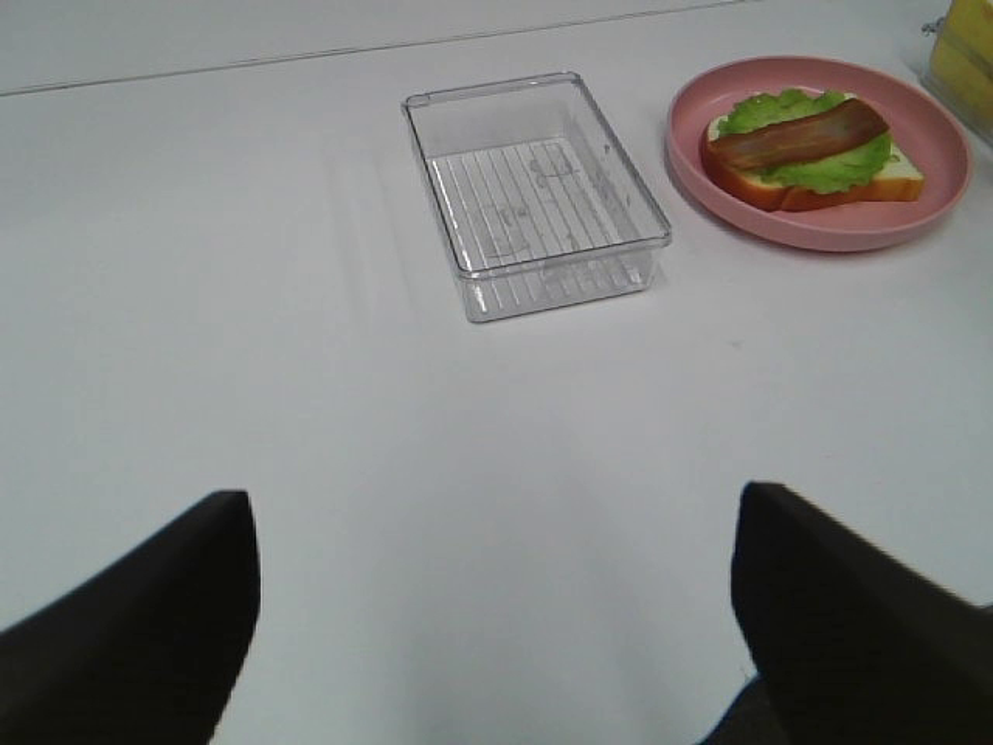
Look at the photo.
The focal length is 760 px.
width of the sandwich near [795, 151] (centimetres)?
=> The span of the sandwich near [795, 151] from edge to edge is 13.1 cm.
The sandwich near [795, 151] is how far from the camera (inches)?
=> The sandwich near [795, 151] has a depth from the camera of 21.1 in.
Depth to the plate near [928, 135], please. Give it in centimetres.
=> The plate near [928, 135] lies at roughly 56.9 cm from the camera.
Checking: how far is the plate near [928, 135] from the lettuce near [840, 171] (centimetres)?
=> As the crow flies, the plate near [928, 135] to the lettuce near [840, 171] is 9.8 cm.
